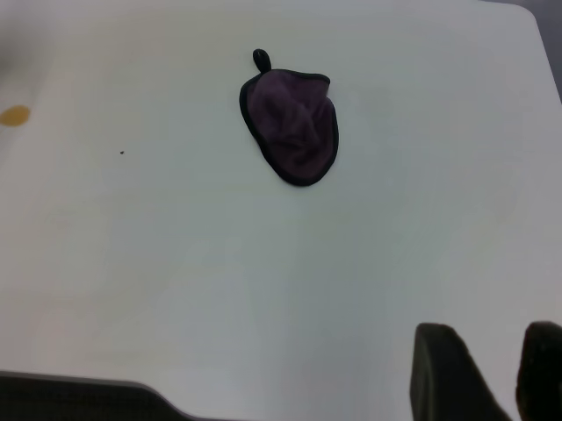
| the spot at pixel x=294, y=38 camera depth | 0.70m |
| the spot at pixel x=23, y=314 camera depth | 0.48m |
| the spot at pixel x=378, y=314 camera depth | 0.51m |
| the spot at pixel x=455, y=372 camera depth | 0.10m |
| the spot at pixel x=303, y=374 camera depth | 0.47m |
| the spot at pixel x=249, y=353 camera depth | 0.48m |
